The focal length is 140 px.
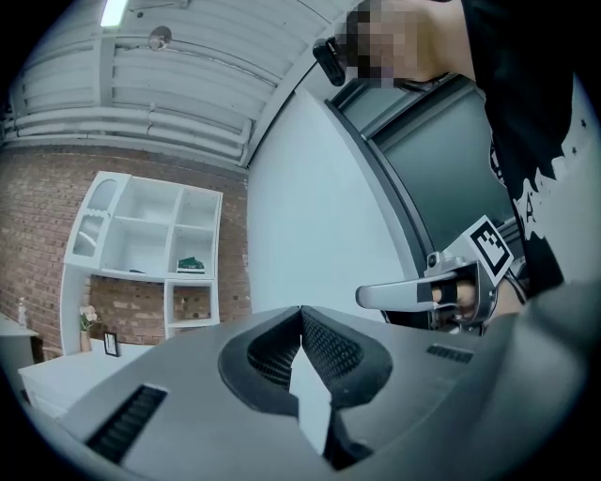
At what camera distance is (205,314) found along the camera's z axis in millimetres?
852

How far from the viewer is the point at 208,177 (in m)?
1.262

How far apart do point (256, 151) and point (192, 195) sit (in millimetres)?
1005

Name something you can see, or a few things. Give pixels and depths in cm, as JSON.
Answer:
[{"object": "shelf", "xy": [171, 235], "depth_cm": 66.3}]

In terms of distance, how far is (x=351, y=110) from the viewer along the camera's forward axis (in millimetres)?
943

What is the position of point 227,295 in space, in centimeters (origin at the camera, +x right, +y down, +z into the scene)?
(-57.5, 44.8, 100.9)

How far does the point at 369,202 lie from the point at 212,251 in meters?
0.874

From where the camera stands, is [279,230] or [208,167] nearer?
[279,230]

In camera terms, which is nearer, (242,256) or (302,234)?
(302,234)

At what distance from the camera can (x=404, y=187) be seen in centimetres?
53.4

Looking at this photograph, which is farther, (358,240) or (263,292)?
(263,292)

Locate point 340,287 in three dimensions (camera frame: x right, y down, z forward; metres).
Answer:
(0.134, 0.162, 0.453)

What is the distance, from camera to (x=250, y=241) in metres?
1.226

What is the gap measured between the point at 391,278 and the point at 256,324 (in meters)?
0.366

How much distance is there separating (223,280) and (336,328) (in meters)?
1.185

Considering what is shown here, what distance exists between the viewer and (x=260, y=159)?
1.335m

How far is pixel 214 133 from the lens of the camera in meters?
0.989

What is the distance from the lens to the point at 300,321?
3.91 inches
